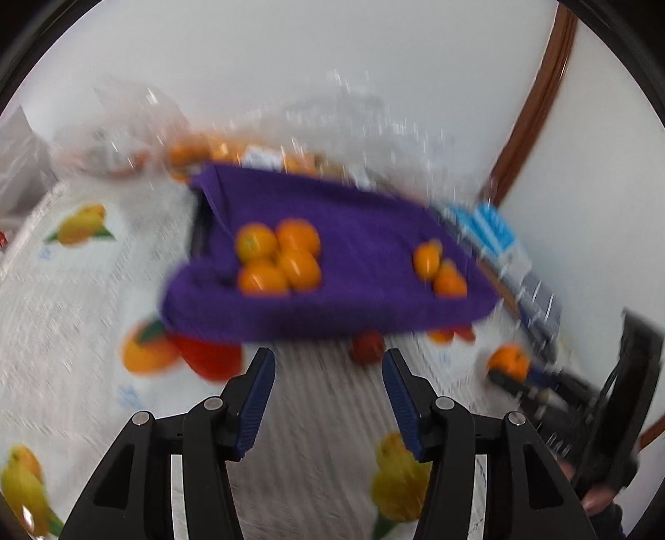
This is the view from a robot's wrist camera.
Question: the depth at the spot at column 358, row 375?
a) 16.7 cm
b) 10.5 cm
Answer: a) 16.7 cm

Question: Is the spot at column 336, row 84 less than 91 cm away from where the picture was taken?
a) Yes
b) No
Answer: a) Yes

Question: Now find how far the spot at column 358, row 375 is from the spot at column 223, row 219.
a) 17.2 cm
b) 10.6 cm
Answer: a) 17.2 cm

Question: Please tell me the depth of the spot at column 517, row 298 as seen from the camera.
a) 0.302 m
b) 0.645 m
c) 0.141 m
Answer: a) 0.302 m

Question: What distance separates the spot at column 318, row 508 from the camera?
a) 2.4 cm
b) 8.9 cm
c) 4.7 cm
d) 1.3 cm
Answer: b) 8.9 cm

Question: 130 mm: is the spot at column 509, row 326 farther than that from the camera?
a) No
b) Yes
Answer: b) Yes

